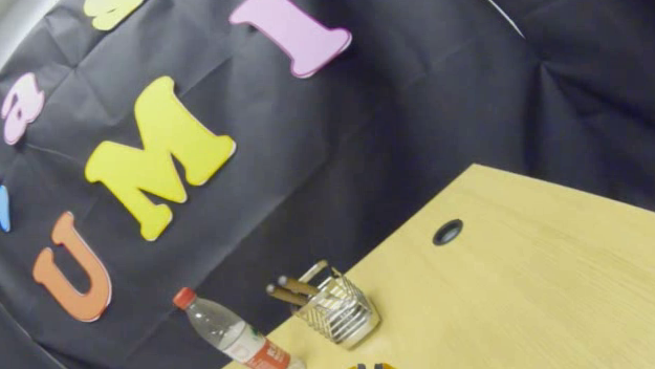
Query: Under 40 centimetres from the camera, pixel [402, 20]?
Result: Nope.
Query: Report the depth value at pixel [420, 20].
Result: 69.9 centimetres.
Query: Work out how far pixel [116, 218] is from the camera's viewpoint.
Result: 77.5 centimetres.
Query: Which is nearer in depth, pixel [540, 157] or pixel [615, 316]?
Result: Pixel [615, 316].
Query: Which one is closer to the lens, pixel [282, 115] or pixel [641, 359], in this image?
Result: Pixel [641, 359].
